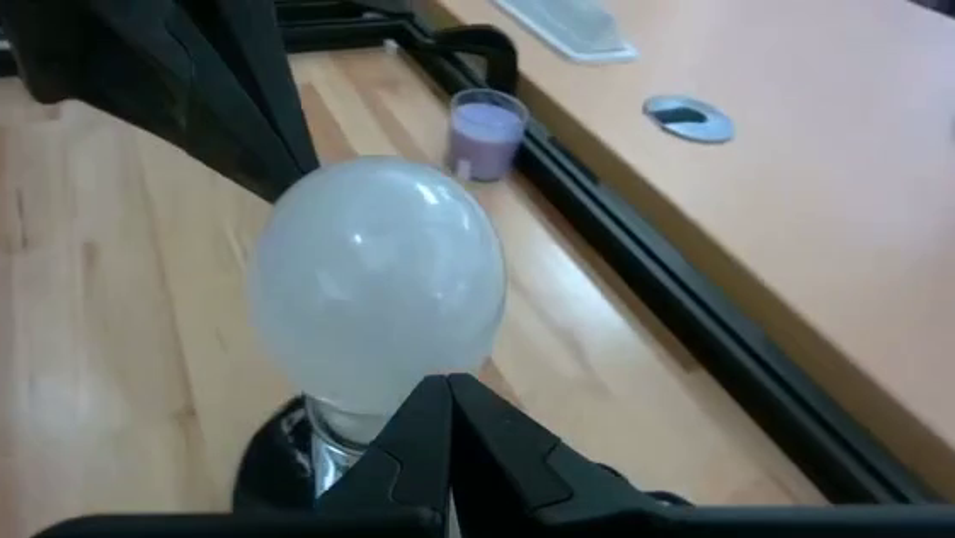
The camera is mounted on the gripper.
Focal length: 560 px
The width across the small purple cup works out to 5 centimetres.
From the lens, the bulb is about 11 centimetres away.
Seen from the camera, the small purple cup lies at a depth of 36 centimetres.
